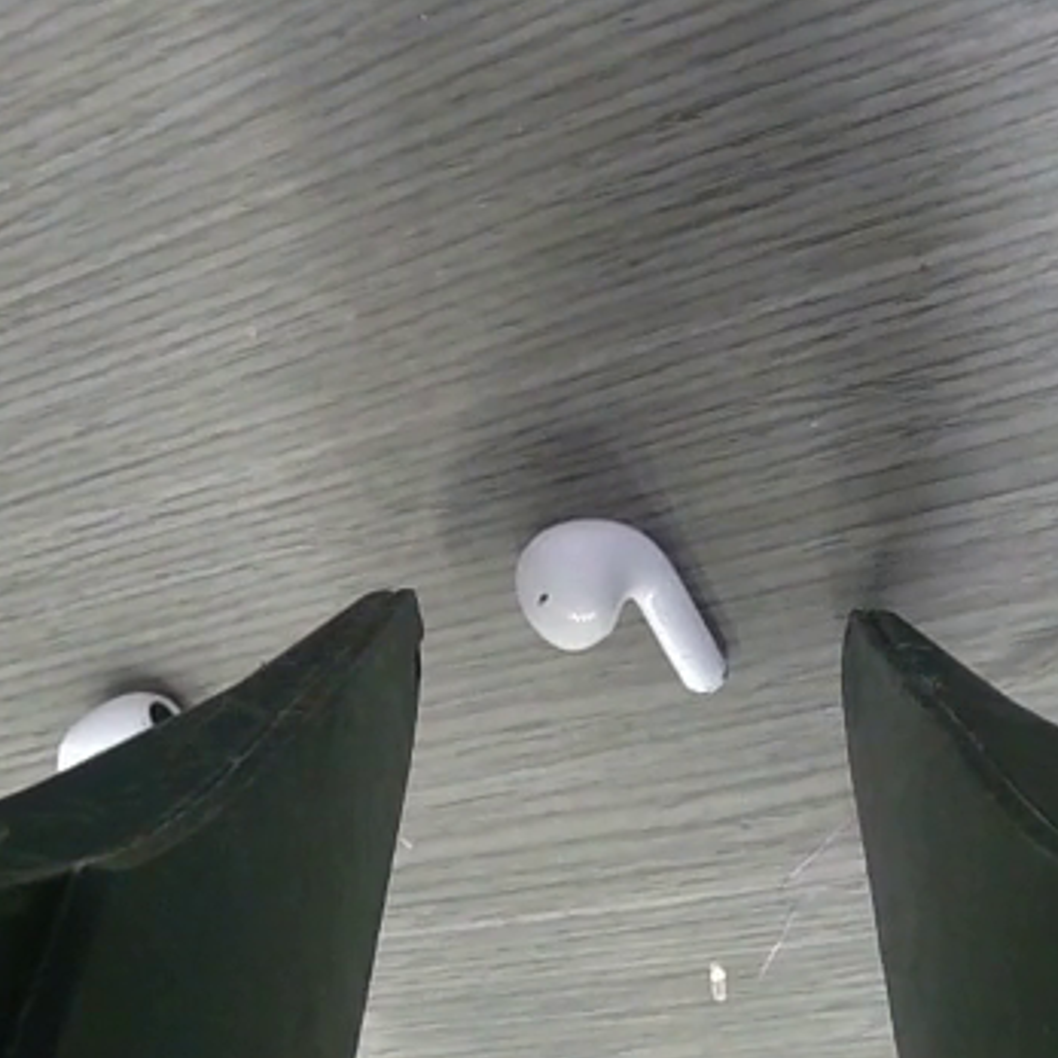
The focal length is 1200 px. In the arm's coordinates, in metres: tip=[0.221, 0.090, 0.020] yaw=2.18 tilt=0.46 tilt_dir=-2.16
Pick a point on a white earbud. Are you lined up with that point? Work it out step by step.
White earbud: pixel (586, 568)
Where the gripper would land: (630, 629)
Offset right in the picture ~ -0.005 m
Offset up in the picture ~ 0.011 m
Picture right, in the arm's axes = (cos(yaw), sin(yaw)) = (cos(2.18), sin(2.18)) = (-0.572, 0.820)
Picture up, in the arm's axes = (-sin(yaw), cos(yaw)) = (-0.820, -0.572)
Move = offset right * picture right + offset up * picture up = -0.005 * (-0.572, 0.820) + 0.011 * (-0.820, -0.572) = (-0.006, -0.010) m
Goal = tip + move = (0.221, 0.090) + (-0.006, -0.010) = (0.215, 0.080) m
Length of the move = sqrt((-0.006)**2 + (-0.010)**2) = 0.012 m
Lined up (within 0.02 m)? 0.012 < 0.02, so yes
